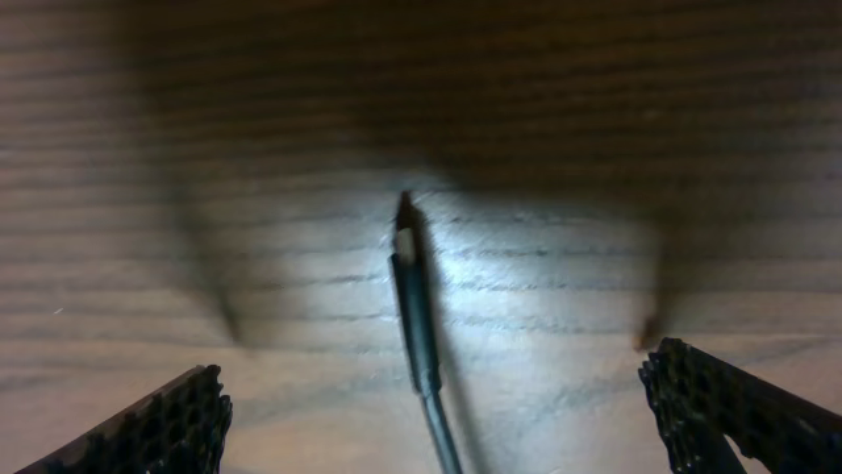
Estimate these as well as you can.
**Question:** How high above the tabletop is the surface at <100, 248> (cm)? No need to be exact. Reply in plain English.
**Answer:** The surface at <100, 248> is 0 cm above the tabletop.

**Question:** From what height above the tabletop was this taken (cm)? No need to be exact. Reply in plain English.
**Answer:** The camera is 8 cm above the tabletop.

